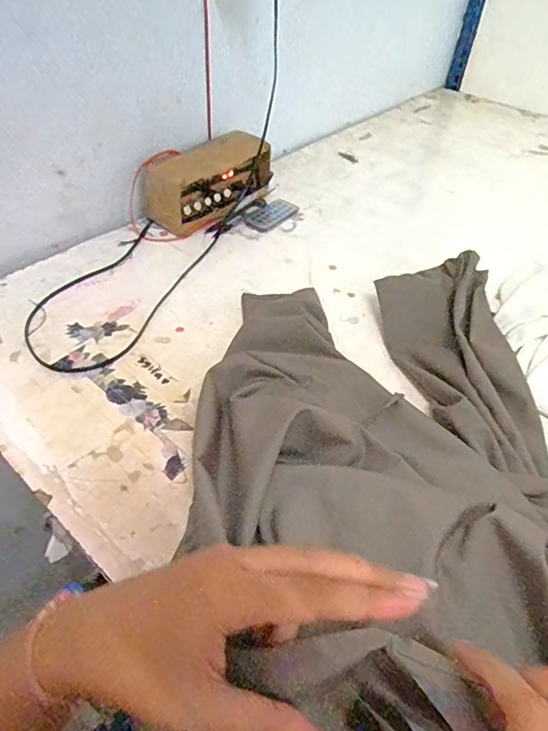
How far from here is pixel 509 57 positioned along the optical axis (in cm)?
99.8

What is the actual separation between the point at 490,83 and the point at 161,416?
1060 mm

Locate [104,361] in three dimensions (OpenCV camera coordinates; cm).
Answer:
(-17.0, -0.4, 47.8)

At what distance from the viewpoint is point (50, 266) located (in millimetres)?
579

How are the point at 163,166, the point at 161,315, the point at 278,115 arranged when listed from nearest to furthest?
the point at 161,315
the point at 163,166
the point at 278,115

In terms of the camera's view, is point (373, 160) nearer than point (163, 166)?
No

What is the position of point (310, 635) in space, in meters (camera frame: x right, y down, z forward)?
(0.018, 0.132, 0.234)

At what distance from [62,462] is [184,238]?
34.1cm

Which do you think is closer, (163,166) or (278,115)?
(163,166)

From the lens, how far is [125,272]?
571mm

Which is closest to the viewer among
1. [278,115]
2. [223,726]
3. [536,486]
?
[223,726]

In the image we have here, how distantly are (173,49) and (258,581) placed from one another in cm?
61.7

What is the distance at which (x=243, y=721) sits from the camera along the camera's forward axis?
20.7 cm

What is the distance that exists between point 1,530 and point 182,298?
521mm

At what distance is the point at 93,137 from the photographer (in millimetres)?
567

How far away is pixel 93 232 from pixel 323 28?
0.477 m

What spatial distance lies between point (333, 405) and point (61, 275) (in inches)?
14.46

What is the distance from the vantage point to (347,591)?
0.204 metres

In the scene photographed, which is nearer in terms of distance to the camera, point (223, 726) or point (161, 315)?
point (223, 726)

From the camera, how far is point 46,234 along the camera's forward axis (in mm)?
588

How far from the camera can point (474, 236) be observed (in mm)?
663

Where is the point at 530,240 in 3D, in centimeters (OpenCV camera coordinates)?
(35.5, -17.3, 66.0)

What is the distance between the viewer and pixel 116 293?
0.542 metres
